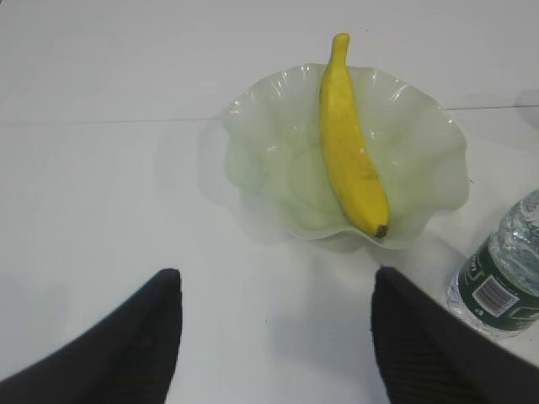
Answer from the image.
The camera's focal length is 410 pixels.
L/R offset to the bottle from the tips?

Right: 14.1cm

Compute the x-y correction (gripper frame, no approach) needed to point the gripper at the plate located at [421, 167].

Right: 13.9cm / down: 5.0cm

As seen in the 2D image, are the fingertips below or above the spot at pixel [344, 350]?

Above

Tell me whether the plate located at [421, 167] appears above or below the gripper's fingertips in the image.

Above

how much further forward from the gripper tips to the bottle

About 12.0cm

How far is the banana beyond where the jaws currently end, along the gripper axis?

About 27.0cm

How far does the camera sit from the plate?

About 39.2cm

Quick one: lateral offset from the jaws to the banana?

Right: 6.9cm

